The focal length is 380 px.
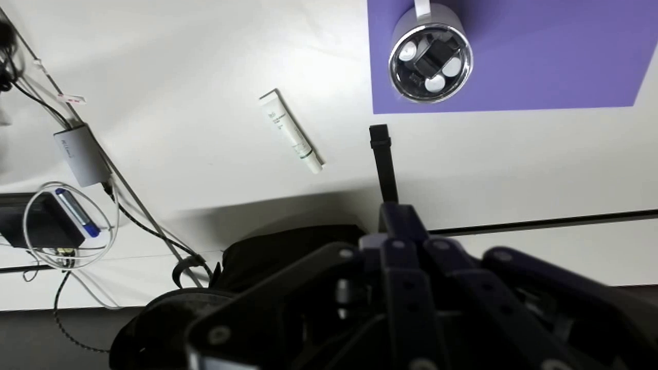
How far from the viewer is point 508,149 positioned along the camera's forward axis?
1.793ft

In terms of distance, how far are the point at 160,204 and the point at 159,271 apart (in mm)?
226

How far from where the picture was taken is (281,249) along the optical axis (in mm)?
652

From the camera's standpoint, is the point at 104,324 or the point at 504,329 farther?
the point at 104,324

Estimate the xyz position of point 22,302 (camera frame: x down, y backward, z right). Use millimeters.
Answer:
(329, -1077, -878)

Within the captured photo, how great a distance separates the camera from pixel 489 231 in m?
0.645

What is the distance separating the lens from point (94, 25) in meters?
0.537

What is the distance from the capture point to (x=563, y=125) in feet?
1.675

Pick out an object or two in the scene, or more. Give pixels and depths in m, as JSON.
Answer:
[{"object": "mug", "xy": [430, 64], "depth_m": 0.394}, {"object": "grey adapter", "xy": [83, 154], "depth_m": 0.651}, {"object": "pen", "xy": [76, 211], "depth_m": 0.766}]

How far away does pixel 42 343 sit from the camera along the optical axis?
106.1 centimetres

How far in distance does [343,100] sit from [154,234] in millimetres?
510

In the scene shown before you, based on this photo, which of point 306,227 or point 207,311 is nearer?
point 207,311

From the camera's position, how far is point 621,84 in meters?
0.465

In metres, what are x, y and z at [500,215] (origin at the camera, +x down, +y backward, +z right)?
(0.046, -0.620, 0.279)

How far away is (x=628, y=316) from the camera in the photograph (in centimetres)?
9.4

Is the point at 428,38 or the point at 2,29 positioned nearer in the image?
the point at 428,38

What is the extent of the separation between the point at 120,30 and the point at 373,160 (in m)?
0.411

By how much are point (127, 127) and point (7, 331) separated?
92.5 cm
